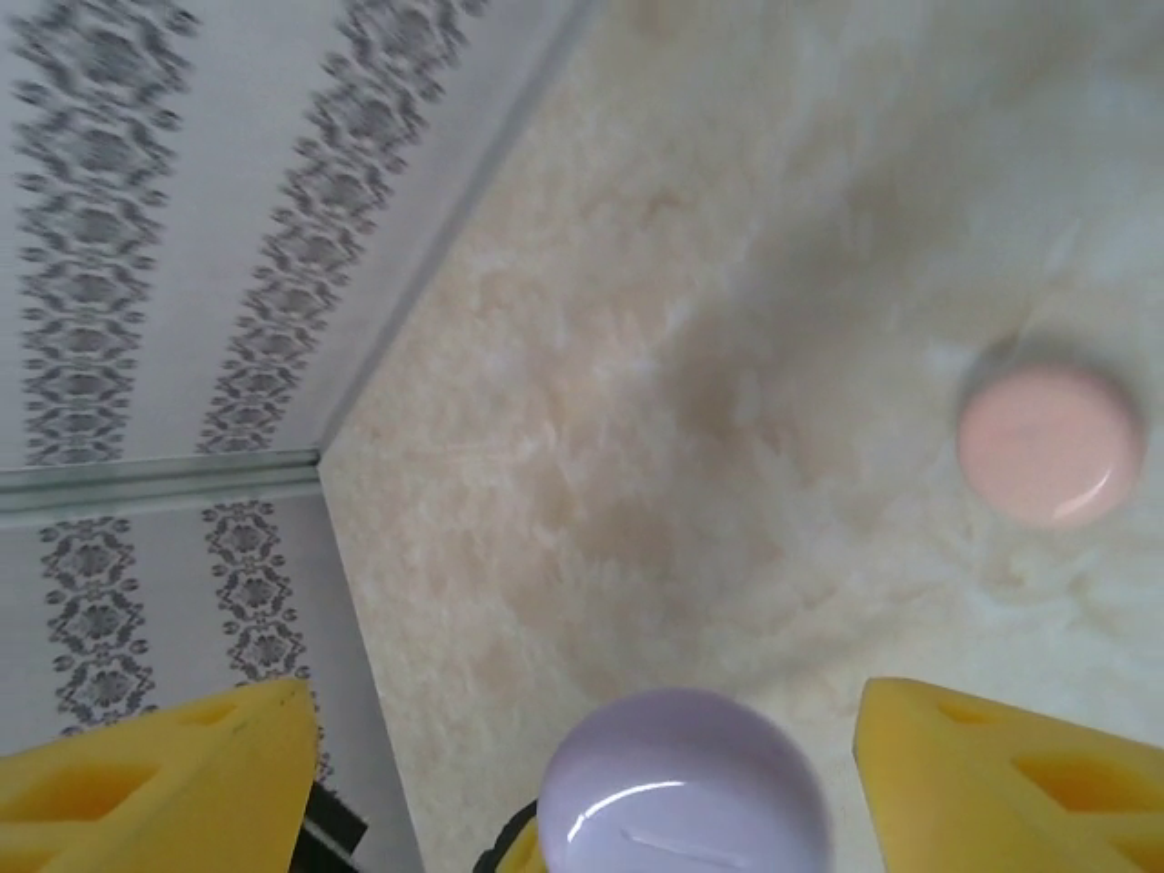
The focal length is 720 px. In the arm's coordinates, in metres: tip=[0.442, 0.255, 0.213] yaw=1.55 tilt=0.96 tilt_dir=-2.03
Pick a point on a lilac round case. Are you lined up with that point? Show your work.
Lilac round case: pixel (682, 792)
Going straight down, the gripper lands at: (1084, 523)
Gap right in the image ≈ -0.004 m
Gap up in the image ≈ -0.021 m
Image right, in the arm's axes = (cos(yaw), sin(yaw)) = (cos(1.55), sin(1.55)) = (0.021, 1.000)
Image up, in the arm's axes = (-sin(yaw), cos(yaw)) = (-1.000, 0.021)
Move = gap right × image right + gap up × image up = -0.004 × (0.021, 1.000) + (-0.021) × (-1.000, 0.021) = (0.021, -0.004) m
Goal = tip + move = (0.442, 0.255) + (0.021, -0.004) = (0.463, 0.251) m
Length of the move = √(0.021² + (-0.004)²) = 0.021 m
Lined up (within 0.02 m)? 0.021 ≥ 0.02, so no
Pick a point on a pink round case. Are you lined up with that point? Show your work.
Pink round case: pixel (1052, 442)
Going straight down, the gripper lands at: (1084, 523)
Gap right in the image ≈ -0.008 m
Gap up in the image ≈ 0.024 m
Image right, in the arm's axes = (cos(yaw), sin(yaw)) = (cos(1.55), sin(1.55)) = (0.021, 1.000)
Image up, in the arm's axes = (-sin(yaw), cos(yaw)) = (-1.000, 0.021)
Move = gap right × image right + gap up × image up = -0.008 × (0.021, 1.000) + 0.024 × (-1.000, 0.021) = (-0.024, -0.007) m
Goal = tip + move = (0.442, 0.255) + (-0.024, -0.007) = (0.418, 0.248) m
Length of the move = √((-0.024)² + (-0.007)²) = 0.025 m
Lined up (within 0.02 m)? 0.025 ≥ 0.02, so no
